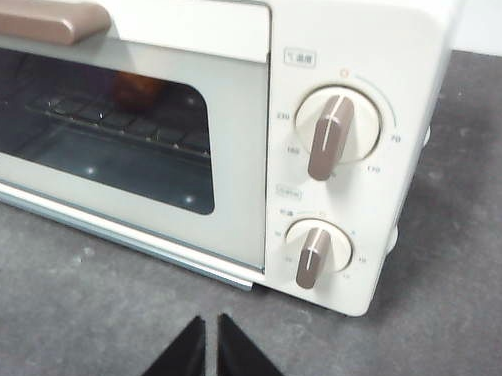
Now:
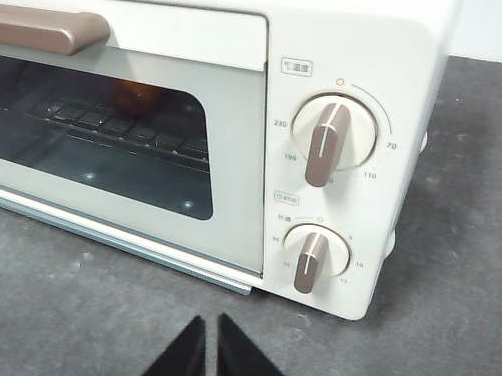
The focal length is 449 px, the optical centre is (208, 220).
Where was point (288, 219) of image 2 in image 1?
[290, 214]
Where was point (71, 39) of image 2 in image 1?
[71, 30]
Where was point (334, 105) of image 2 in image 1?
[338, 97]
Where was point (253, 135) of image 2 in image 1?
[255, 128]
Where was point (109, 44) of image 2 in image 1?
[110, 35]
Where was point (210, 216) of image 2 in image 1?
[211, 211]
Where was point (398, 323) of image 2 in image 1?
[400, 319]
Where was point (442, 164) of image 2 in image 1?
[445, 159]
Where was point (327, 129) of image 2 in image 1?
[330, 122]
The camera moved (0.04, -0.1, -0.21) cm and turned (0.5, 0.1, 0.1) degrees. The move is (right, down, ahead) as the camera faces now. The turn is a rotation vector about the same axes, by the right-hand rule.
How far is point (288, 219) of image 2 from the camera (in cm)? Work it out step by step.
In image 1: (290, 214)
Lens distortion: small
Corrected for the turn = (290, 214) rotated by (-0.5, -0.1, -0.1) degrees = (289, 218)
Disparity in x = 289 - 288 = 1 px, too small to triangulate
Estimated depth ≈ 24.4 cm
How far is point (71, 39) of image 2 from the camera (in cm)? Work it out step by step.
In image 1: (71, 30)
Lens distortion: small
Corrected for the turn = (71, 30) rotated by (-0.5, -0.1, -0.1) degrees = (70, 35)
Disparity in y = 35 - 39 = -4 px, too small to triangulate
Estimated depth ≈ 20.1 cm
